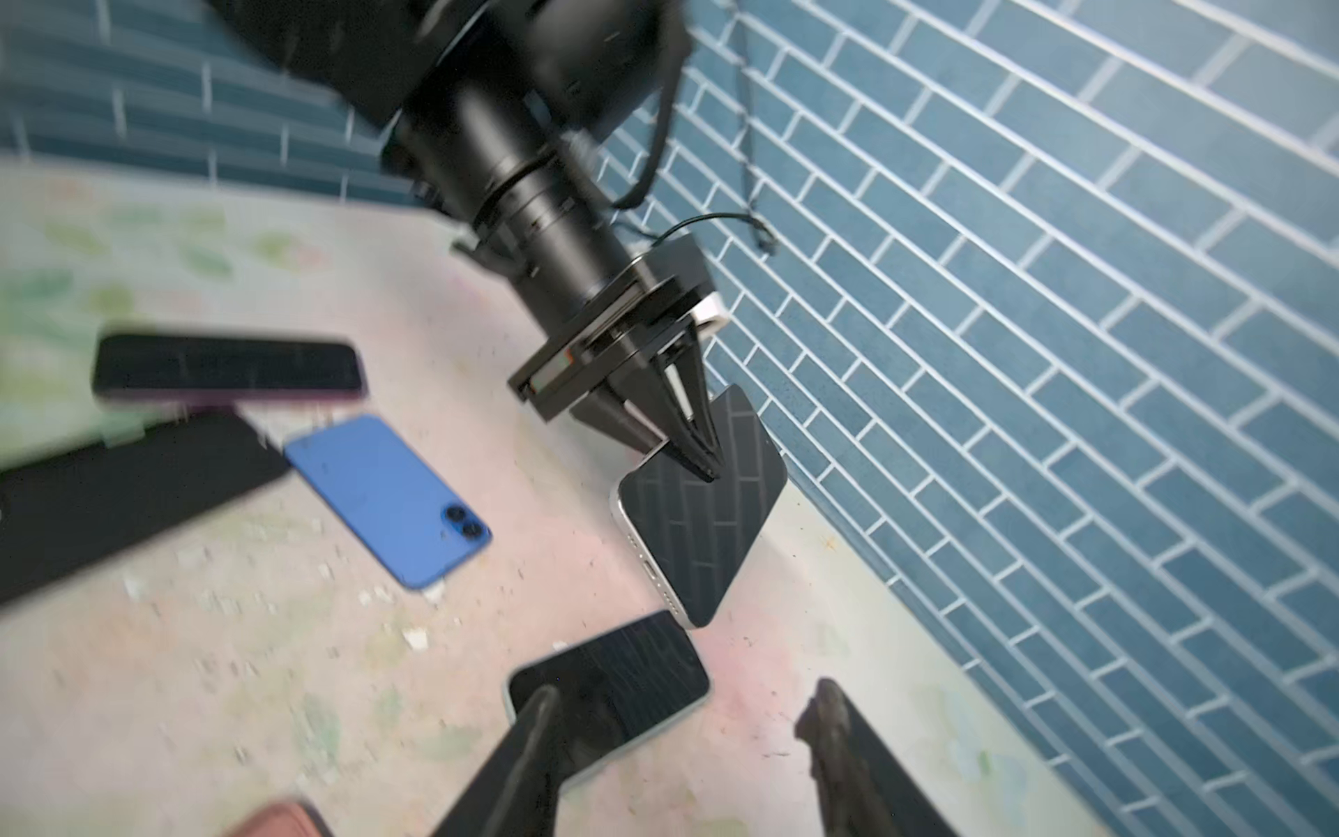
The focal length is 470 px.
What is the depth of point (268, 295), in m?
0.439
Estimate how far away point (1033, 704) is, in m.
0.560
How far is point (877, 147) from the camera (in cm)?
54.1
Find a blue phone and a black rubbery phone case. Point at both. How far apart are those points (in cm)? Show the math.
Blue phone: at (406, 515), depth ≈ 35.2 cm
Black rubbery phone case: at (183, 457), depth ≈ 30.9 cm
Difference in the image plane ≈ 12.9 cm
Depth difference = 35.2 - 30.9 = 4.3 cm
Total distance = √(difference in the image plane² + depth difference²) = √(12.9² + 4.3²) = 13.6 cm
